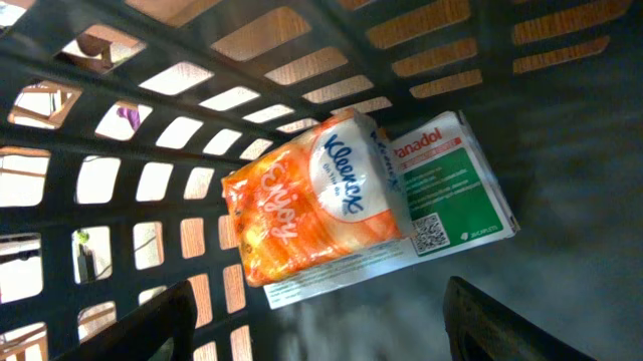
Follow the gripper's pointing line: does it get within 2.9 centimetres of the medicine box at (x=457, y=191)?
no
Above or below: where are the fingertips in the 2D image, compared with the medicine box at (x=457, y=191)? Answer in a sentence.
In the 2D image, the fingertips are below the medicine box at (x=457, y=191).
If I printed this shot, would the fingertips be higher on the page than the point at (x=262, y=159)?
No.
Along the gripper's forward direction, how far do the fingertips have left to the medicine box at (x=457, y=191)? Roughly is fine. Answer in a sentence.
Along where the gripper points, the separation between its tips and the medicine box at (x=457, y=191) is 5 centimetres.
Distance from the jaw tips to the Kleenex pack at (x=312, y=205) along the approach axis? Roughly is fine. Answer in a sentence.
Measured along the approach axis, the fingertips are short of the Kleenex pack at (x=312, y=205) by 3 centimetres.
